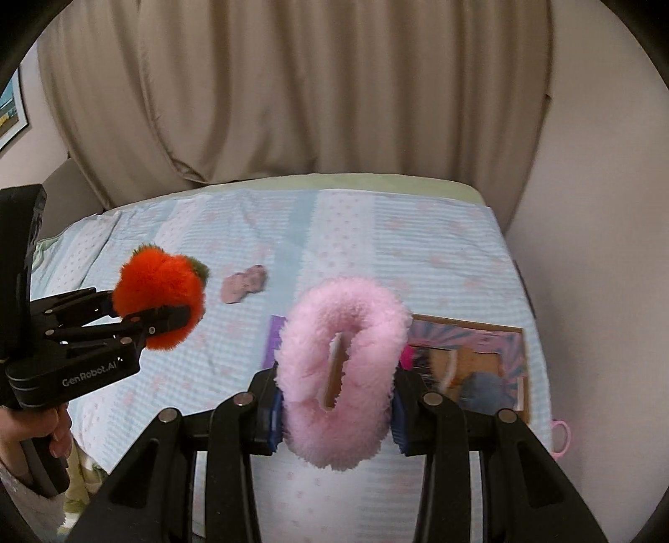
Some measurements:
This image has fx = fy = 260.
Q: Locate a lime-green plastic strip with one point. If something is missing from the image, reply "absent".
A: absent
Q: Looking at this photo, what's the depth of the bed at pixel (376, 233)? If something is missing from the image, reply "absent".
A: 61.8 cm.
